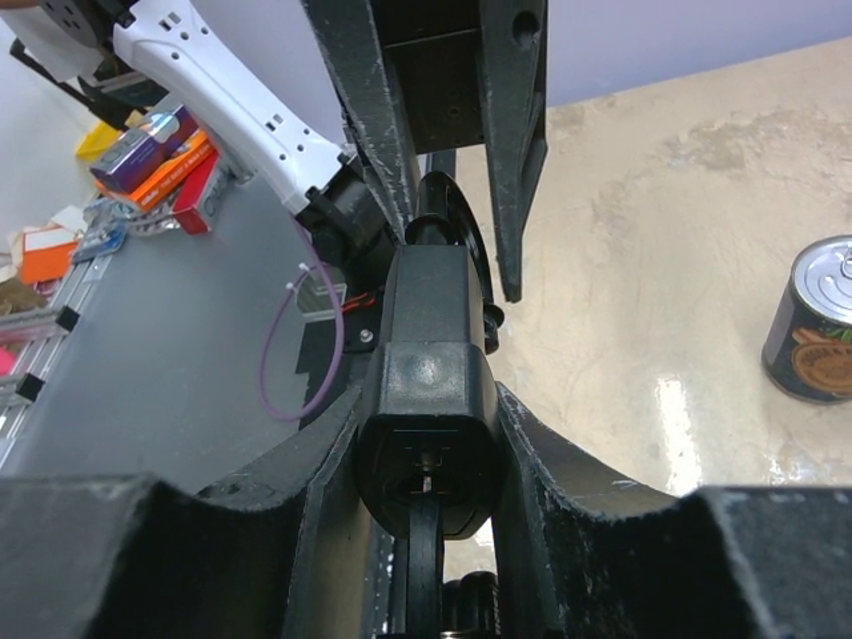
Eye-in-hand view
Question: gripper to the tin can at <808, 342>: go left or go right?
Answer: Pretty sure it's right.

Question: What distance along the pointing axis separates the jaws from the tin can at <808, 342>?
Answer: Around 13.1 cm to go.

